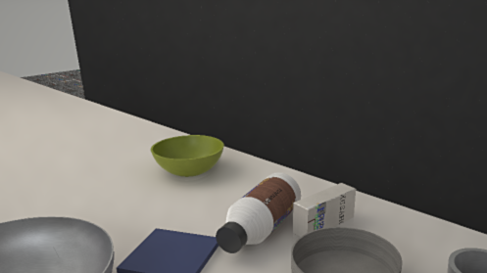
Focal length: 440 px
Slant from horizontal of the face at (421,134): 90 degrees
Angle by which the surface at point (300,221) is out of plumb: 0 degrees
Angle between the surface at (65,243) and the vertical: 37 degrees
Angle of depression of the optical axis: 19 degrees
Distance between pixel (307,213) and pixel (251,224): 65 millimeters
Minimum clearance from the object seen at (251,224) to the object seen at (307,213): 9 millimeters
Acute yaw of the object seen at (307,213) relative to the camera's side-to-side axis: 38 degrees
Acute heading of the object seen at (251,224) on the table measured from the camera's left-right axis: 60 degrees
